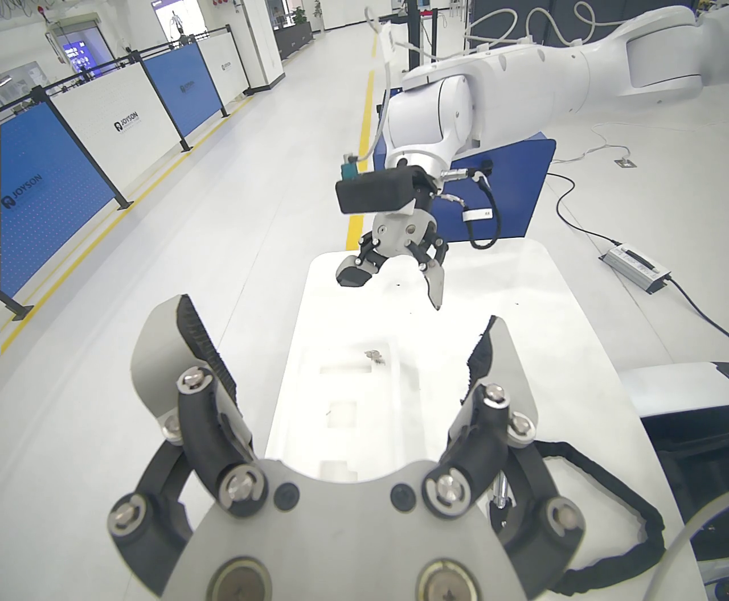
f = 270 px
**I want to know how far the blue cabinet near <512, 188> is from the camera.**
The depth is 64.6cm.

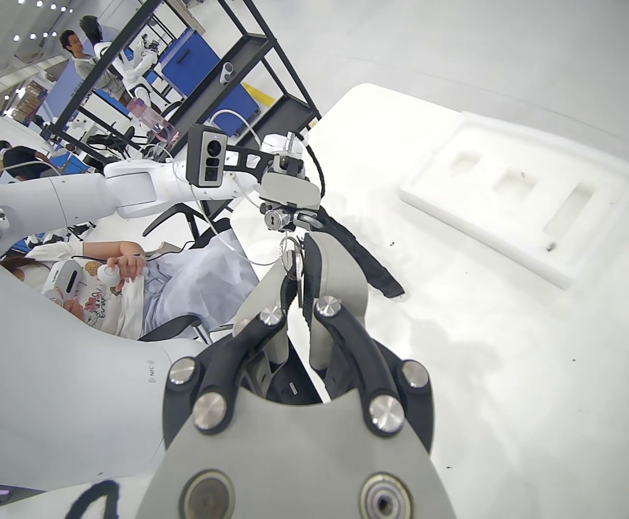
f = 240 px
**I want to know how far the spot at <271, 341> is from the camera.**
The depth is 7.9cm.

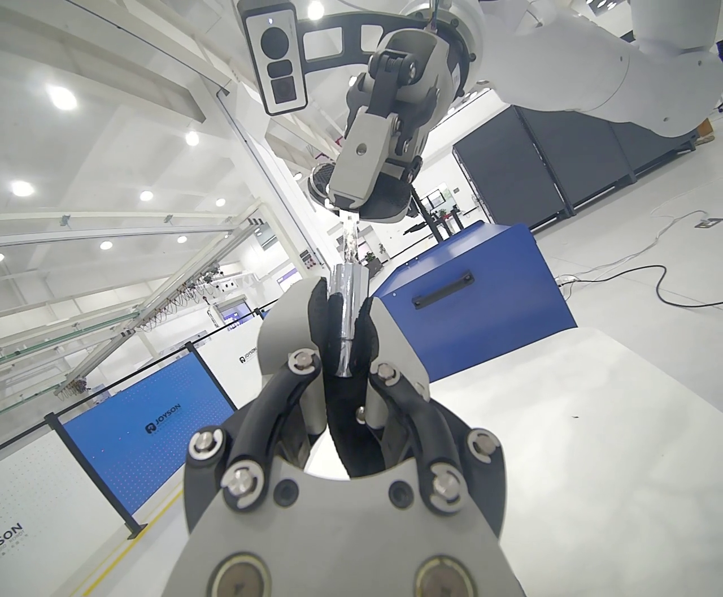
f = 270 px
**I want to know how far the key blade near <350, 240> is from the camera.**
The depth is 13.8cm.

